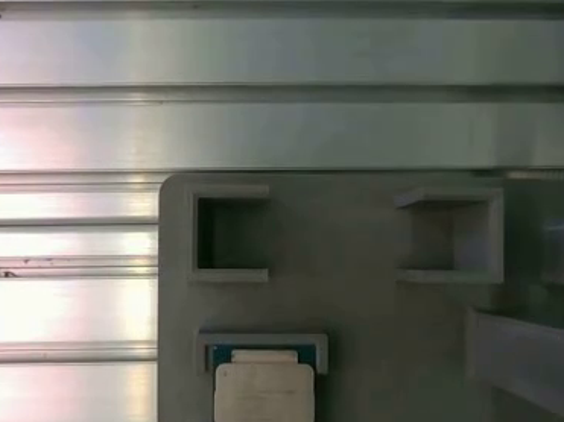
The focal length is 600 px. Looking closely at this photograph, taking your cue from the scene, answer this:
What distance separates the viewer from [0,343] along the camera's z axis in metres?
0.267

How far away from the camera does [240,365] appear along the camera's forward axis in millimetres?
254

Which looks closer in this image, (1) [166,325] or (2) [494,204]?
(2) [494,204]

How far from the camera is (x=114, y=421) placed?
0.879 feet

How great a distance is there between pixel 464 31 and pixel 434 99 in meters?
0.035

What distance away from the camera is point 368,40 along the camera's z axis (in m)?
0.289

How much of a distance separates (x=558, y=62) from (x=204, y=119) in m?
0.170

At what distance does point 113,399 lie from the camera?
0.268 m

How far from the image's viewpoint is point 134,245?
0.274 metres

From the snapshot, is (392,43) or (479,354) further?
(392,43)

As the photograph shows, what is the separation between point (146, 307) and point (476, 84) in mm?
187

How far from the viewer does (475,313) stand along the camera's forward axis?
27.6 centimetres

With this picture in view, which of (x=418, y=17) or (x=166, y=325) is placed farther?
(x=418, y=17)

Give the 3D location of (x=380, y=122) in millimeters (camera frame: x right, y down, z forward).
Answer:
(46, -41, 286)

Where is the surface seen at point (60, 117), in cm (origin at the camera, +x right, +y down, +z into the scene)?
(-10.2, -4.3, 27.4)

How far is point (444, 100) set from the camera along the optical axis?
0.954 feet

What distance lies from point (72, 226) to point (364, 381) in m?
0.152
